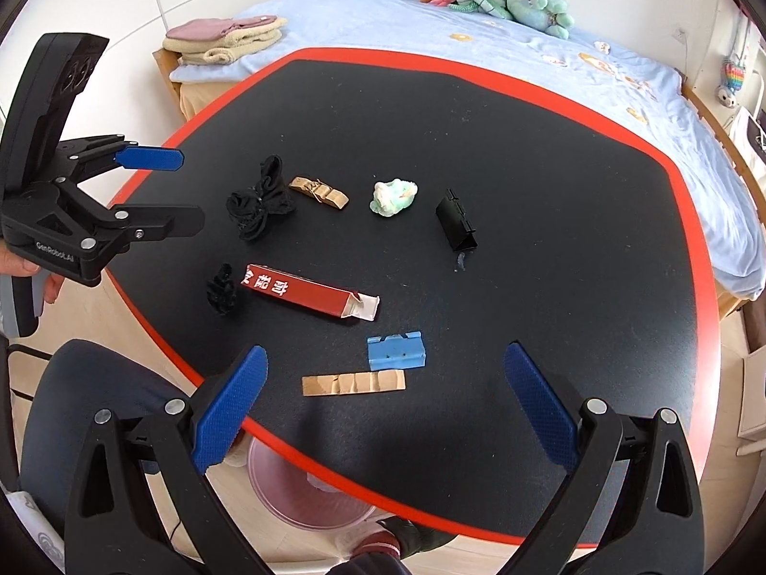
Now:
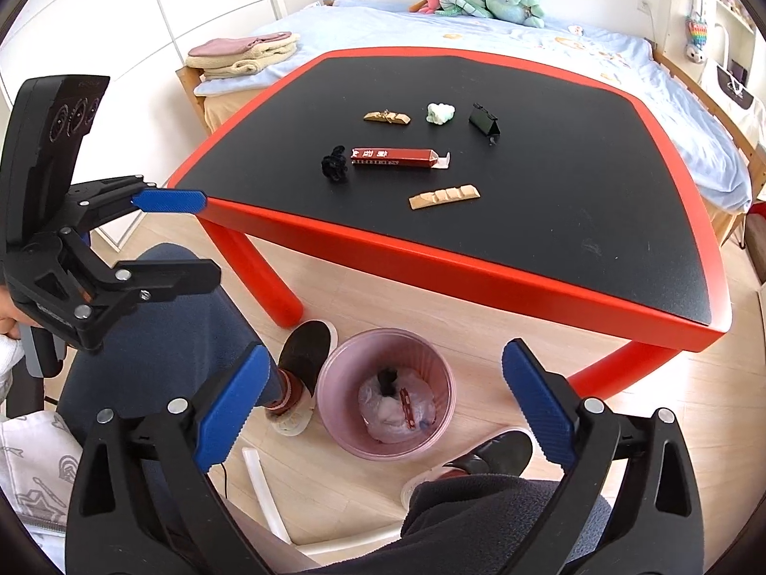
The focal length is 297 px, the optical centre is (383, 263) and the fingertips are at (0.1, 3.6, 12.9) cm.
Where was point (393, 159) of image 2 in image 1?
[291, 302]
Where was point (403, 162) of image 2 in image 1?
[306, 308]
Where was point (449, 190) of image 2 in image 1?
[360, 376]
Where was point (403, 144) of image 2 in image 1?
[334, 237]
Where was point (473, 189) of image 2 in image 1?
[396, 376]
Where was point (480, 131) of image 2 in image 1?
[447, 239]
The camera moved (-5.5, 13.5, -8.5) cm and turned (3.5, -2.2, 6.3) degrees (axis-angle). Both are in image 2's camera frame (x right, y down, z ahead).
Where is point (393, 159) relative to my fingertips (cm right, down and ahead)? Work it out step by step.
In image 1: (291, 302)
Lens distortion: small
Without the rotation = (291, 302) rotated by (-3.5, 2.2, -6.3) degrees = (308, 329)
Parallax in y = 329 − 159 = 170 px
Pixels from centre = 329 − 263 = 66 px
Depth = (focal length × move down − pixels from centre × move ahead) ÷ parallax = (297 × 13.5 − 66 × (-8.5)) ÷ 170 = (4009.5 − (-561)) ÷ 170 = 4570.5 ÷ 170 = 26.9 cm
Right of the camera ≈ 0.9 cm
Down from the camera ≈ -9.8 cm
From the fingertips = (right, down, depth) − fingertips = (0.9, -9.8, 26.9) − (0.1, 3.6, 12.9) = (0.8, -13.4, 14.0) cm
Between the fingers? no
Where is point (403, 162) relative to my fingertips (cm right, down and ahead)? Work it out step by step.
In image 1: (306, 308)
Lens distortion: small
Without the rotation = (306, 308) rotated by (-3.5, 2.2, -6.3) degrees = (324, 334)
Parallax in y = 334 − 162 = 172 px
Pixels from centre = 334 − 263 = 71 px
Depth = (focal length × move down − pixels from centre × move ahead) ÷ parallax = (297 × 13.5 − 71 × (-8.5)) ÷ 172 = (4009.5 − (-603.5)) ÷ 172 = 4613 ÷ 172 = 26.8 cm
Right of the camera ≈ 1.9 cm
Down from the camera ≈ -9.5 cm
From the fingertips = (right, down, depth) − fingertips = (1.9, -9.5, 26.8) − (0.1, 3.6, 12.9) = (1.8, -13.1, 13.9) cm
Between the fingers? no
